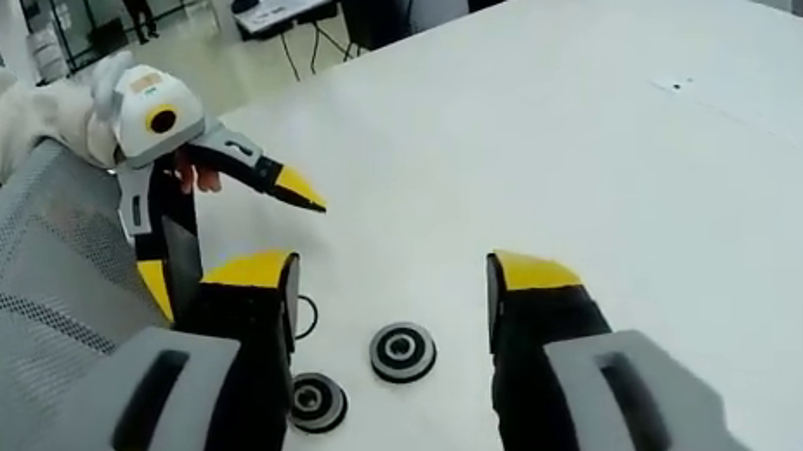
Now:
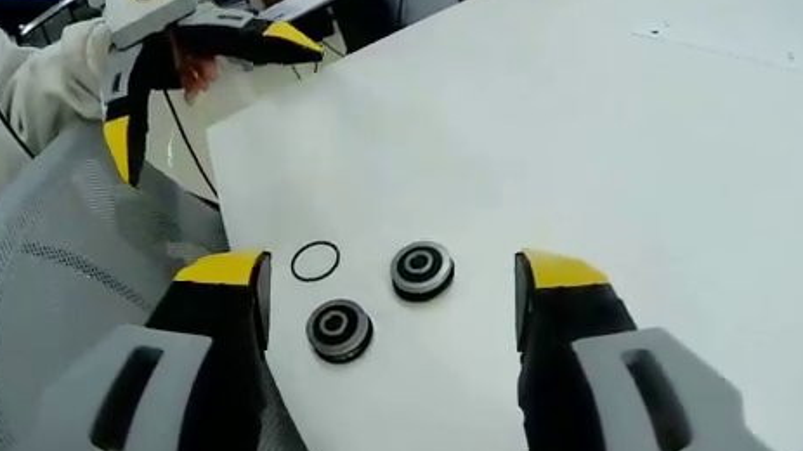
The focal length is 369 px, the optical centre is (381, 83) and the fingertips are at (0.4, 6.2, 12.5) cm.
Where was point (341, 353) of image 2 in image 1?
[314, 426]
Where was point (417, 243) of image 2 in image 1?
[398, 324]
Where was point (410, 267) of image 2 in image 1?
[390, 352]
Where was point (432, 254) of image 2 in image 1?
[415, 338]
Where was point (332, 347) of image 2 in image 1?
[305, 421]
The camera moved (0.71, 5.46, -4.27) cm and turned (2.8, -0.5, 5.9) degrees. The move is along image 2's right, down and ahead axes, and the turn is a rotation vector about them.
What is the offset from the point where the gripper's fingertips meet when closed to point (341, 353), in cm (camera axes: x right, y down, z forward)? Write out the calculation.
Match in image 1: (314, 426)
Lens distortion: too large to triangulate
Estimated depth: about 17.9 cm
Right of the camera: about -2.4 cm
Down from the camera: about 16.3 cm
From the fingertips = (right, down, depth) - fingertips = (-2.4, 16.3, 17.9) - (0.4, 6.2, 12.5) = (-2.8, 10.1, 5.4) cm
Would the fingertips close on that exact spot? no
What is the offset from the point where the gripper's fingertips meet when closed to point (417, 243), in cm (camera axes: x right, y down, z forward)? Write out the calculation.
Match in image 1: (398, 324)
Lens distortion: too large to triangulate
Estimated depth: about 24.2 cm
Right of the camera: about 2.5 cm
Down from the camera: about 11.3 cm
From the fingertips = (right, down, depth) - fingertips = (2.5, 11.3, 24.2) - (0.4, 6.2, 12.5) = (2.1, 5.1, 11.7) cm
Would the fingertips close on that exact spot? no
